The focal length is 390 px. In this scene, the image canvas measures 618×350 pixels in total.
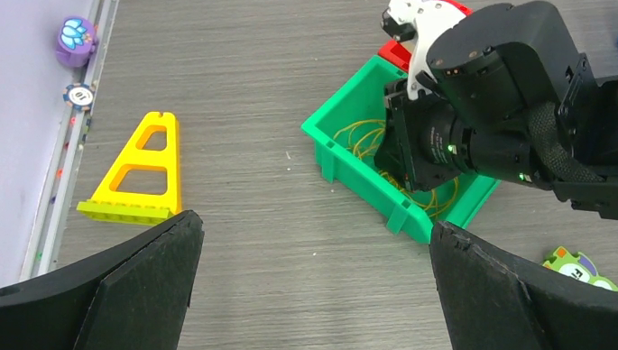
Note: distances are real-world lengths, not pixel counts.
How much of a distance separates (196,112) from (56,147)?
196 millimetres

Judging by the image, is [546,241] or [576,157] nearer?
[576,157]

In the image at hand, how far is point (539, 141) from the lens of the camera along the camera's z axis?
0.709 feet

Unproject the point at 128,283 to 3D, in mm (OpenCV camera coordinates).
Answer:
(-43, 26, 94)

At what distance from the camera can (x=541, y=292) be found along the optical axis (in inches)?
2.95

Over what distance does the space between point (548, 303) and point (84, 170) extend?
1.616 ft

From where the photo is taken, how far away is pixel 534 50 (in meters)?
0.187

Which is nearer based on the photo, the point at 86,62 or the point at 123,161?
the point at 123,161

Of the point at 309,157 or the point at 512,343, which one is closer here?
the point at 512,343

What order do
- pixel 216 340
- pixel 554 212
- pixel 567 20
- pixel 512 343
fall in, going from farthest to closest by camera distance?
pixel 567 20
pixel 554 212
pixel 216 340
pixel 512 343

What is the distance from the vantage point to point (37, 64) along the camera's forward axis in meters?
0.503

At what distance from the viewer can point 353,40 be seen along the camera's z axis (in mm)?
521

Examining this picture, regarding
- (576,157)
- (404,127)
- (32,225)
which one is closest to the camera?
(576,157)

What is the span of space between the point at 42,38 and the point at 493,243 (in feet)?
1.979

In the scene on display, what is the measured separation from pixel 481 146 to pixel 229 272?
268mm

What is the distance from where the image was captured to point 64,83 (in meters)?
0.553

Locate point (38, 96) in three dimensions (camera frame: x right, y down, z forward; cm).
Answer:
(-34.2, -10.0, 50.3)

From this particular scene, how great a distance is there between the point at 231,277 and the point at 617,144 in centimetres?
33.4

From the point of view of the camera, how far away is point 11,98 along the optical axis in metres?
0.459

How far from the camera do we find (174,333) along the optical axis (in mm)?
124

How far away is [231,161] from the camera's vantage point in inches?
17.80

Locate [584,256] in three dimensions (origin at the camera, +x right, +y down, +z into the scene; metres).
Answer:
(0.270, 0.080, 0.368)

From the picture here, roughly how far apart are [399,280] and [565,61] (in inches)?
9.93
